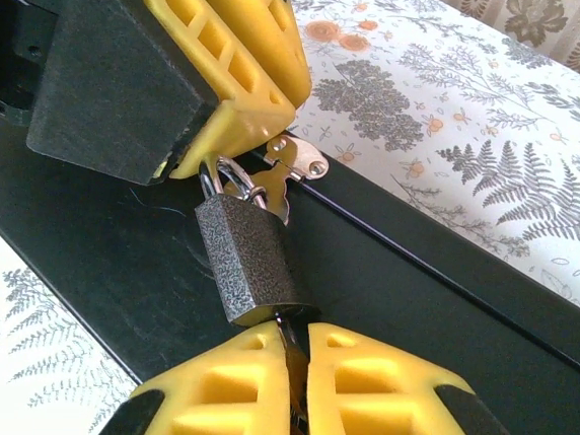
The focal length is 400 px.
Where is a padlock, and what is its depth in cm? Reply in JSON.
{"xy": [260, 282], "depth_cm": 8.5}
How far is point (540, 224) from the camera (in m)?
0.32
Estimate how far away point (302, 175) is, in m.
0.12
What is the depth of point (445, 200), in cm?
33.1
